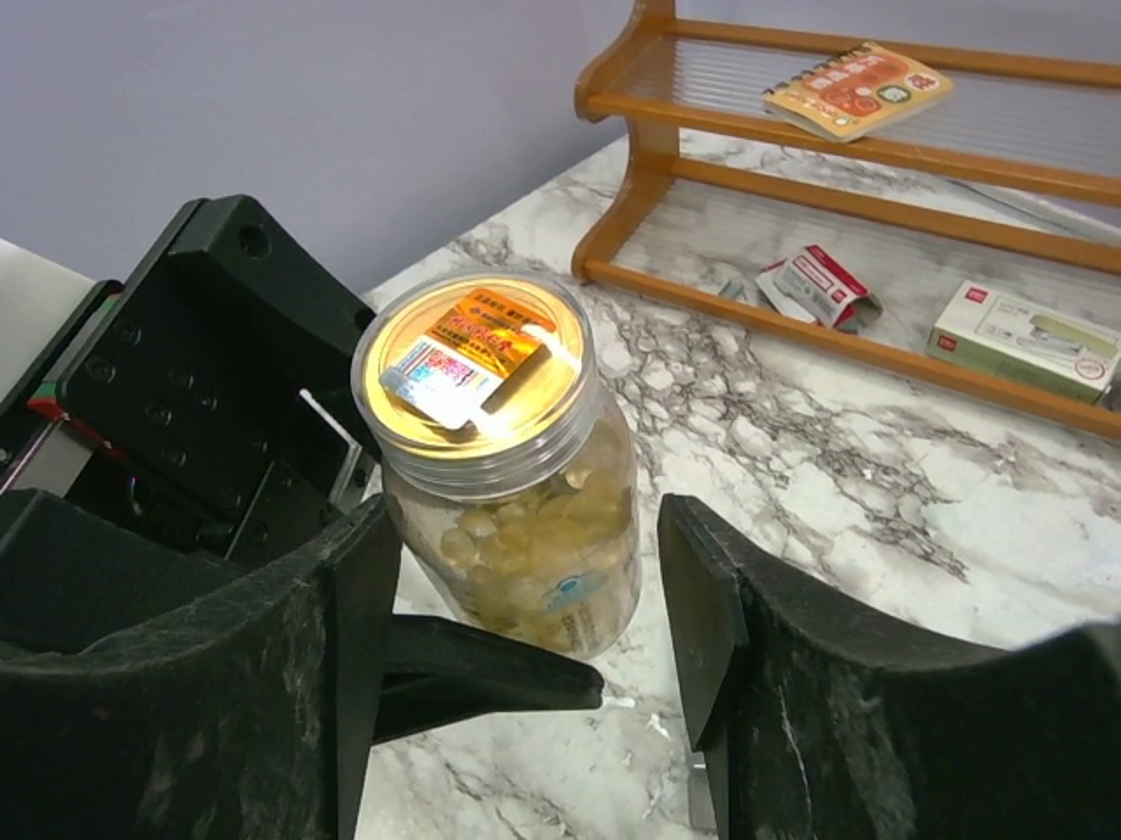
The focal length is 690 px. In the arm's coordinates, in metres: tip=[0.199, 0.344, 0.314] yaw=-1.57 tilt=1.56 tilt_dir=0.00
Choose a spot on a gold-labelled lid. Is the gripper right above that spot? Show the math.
Gold-labelled lid: at (528, 403)
Spot straight below the gripper: (532, 507)
Error right in the image ≈ 0.008 m
Error up in the image ≈ -0.012 m, ignoring height (the point only appears above the landing spot because of the viewpoint)
Image right, in the arm's axes = (cos(yaw), sin(yaw)) = (cos(-1.57), sin(-1.57)) = (0.001, -1.000)
Image up, in the arm's axes = (-sin(yaw), cos(yaw)) = (1.000, 0.001)
Move = error right × image right + error up × image up = 0.008 × (0.001, -1.000) + (-0.012) × (1.000, 0.001) = (-0.012, -0.008) m
Goal = tip + move = (0.199, 0.344) + (-0.012, -0.008) = (0.187, 0.336) m
Length of the move = √((-0.012)² + (-0.008)²) = 0.014 m
Lined up (within 0.02 m)? 0.014 < 0.02, so yes
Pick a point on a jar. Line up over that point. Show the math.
Jar: at (512, 503)
Spot straight below the gripper: (532, 507)
Error right in the image ≈ 0.002 m
Error up in the image ≈ -0.018 m
Image right, in the arm's axes = (cos(yaw), sin(yaw)) = (cos(-1.57), sin(-1.57)) = (0.001, -1.000)
Image up, in the arm's axes = (-sin(yaw), cos(yaw)) = (1.000, 0.001)
Move = error right × image right + error up × image up = 0.002 × (0.001, -1.000) + (-0.018) × (1.000, 0.001) = (-0.018, -0.002) m
Goal = tip + move = (0.199, 0.344) + (-0.018, -0.002) = (0.181, 0.342) m
Length of the move = √((-0.018)² + (-0.002)²) = 0.018 m
Lined up to begin with (within 0.02 m)? 0.018 < 0.02, so yes
